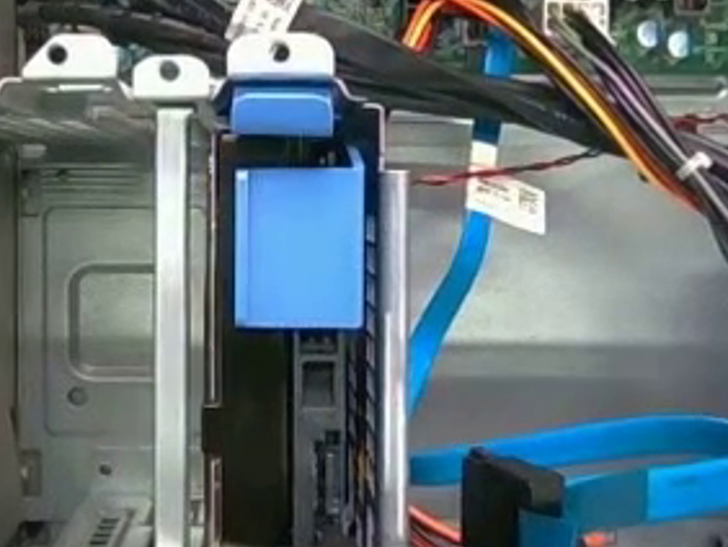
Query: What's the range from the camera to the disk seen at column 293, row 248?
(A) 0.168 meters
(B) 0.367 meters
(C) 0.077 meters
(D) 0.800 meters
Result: A
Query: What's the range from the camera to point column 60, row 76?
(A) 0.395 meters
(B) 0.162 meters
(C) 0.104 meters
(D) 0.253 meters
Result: B
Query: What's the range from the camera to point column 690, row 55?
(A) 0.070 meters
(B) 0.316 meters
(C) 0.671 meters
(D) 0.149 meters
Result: B
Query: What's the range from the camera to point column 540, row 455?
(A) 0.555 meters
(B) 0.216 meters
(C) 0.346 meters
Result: B
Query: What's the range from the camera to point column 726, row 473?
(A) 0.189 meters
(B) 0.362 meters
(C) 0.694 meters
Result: A
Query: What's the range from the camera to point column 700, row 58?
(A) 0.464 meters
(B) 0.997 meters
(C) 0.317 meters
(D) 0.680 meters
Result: C
